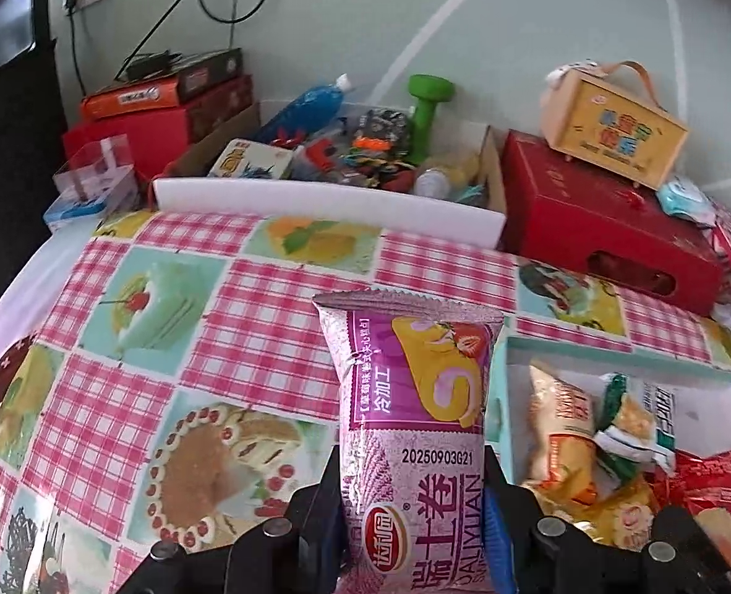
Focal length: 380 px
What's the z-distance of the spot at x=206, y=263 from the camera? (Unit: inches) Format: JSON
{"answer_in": 12.7}
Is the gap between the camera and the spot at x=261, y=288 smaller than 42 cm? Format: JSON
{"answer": true}
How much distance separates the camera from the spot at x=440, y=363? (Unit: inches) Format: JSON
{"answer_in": 3.8}
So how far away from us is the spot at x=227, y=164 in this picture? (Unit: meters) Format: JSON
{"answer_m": 0.481}
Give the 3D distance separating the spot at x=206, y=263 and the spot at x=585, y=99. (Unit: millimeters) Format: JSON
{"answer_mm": 515}
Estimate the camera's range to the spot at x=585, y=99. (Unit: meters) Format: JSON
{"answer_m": 0.418}
